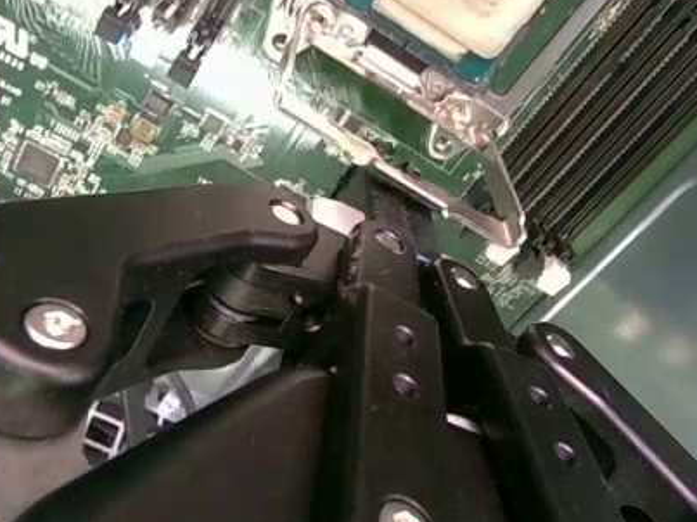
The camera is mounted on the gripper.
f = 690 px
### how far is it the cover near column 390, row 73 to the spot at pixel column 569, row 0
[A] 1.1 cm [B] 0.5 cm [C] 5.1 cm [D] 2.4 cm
[C]

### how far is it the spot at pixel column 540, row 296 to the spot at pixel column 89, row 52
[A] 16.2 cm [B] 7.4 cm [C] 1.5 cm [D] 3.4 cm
[A]

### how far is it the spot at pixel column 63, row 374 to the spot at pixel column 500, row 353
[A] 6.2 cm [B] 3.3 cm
[A]

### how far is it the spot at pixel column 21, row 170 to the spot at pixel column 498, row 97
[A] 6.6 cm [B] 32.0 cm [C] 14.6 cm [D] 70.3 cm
[C]

